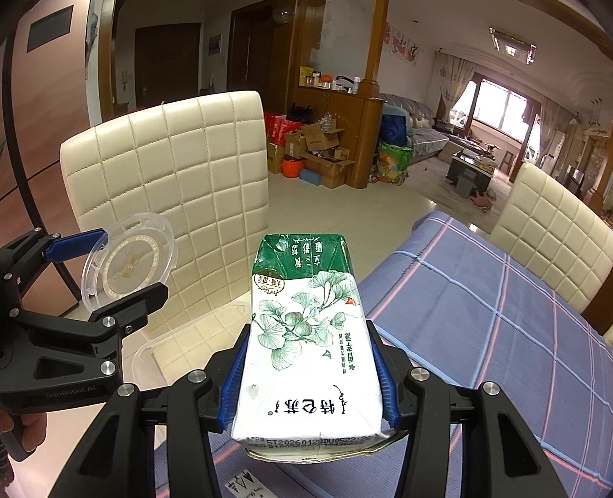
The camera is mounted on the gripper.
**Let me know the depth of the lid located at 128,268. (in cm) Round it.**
15

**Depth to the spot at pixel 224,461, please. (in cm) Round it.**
14

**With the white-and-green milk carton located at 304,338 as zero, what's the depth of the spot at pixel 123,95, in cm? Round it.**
222

